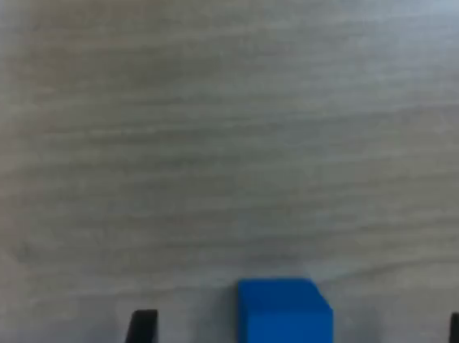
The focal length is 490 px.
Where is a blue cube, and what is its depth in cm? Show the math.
Position in the image: (281, 310)
Opposite edges: (238, 310), (331, 310)
Span in the image = 331 - 238 = 93 px
True span: about 2.9 cm
Depth = focal length * true span / span in the image = 490 * 2.9 / 93 = 15.3 cm
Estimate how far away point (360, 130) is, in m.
0.164
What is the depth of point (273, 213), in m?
0.167
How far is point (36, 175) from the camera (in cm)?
16.2
